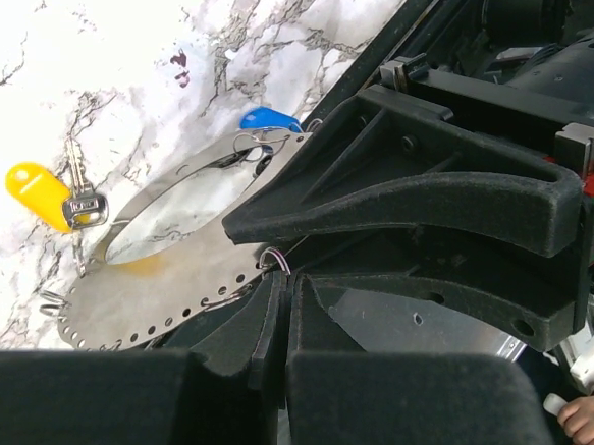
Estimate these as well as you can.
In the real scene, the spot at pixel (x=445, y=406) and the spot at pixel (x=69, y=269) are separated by 27.4cm, point to point.
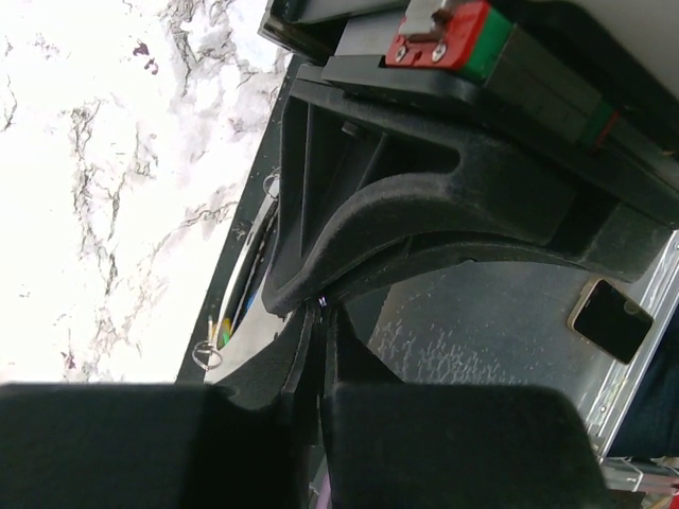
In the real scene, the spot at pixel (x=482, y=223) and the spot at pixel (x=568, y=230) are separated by 2.0cm, point to point.
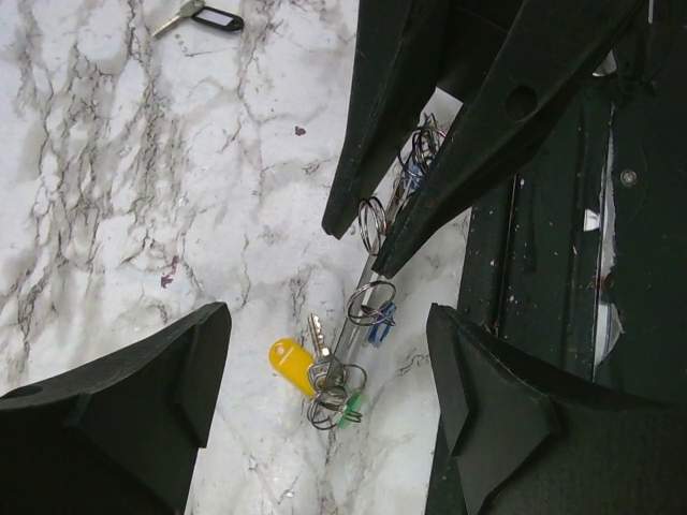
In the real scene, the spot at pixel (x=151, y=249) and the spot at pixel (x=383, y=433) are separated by 21.3cm, point to point.
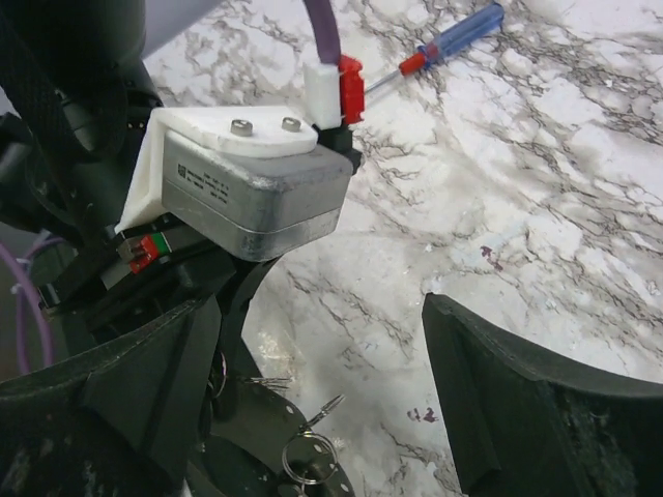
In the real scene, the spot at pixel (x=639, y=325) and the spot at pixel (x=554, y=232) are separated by 8.7cm, point to point.
